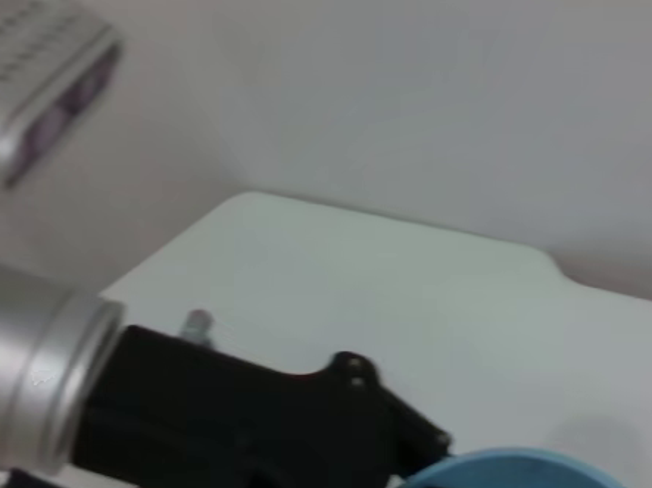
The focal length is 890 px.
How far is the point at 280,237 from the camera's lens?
750mm

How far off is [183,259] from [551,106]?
386 mm

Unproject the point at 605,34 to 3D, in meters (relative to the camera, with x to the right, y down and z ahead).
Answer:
(0.142, -0.106, 0.447)

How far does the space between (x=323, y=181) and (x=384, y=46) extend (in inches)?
7.15

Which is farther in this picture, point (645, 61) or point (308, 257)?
point (308, 257)

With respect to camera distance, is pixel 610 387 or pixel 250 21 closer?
pixel 610 387

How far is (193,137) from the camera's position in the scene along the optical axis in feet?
2.69

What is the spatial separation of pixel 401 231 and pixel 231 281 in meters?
0.14

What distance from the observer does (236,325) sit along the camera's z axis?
66.0 cm

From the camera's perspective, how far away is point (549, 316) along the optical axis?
1.754 feet

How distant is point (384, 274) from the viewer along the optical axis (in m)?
0.65

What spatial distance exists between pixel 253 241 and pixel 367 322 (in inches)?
7.52

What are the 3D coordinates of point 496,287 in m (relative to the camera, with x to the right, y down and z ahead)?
(0.112, 0.029, 0.581)

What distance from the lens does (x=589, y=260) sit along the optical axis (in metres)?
0.57

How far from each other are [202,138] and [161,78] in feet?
0.21

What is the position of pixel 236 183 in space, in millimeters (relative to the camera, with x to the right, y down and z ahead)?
(-83, -57, 834)

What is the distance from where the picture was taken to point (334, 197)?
2.420ft

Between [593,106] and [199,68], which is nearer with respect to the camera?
[593,106]

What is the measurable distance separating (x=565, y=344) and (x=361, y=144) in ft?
0.76

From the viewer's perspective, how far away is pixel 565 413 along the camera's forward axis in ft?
1.52

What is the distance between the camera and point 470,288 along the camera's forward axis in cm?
59.2
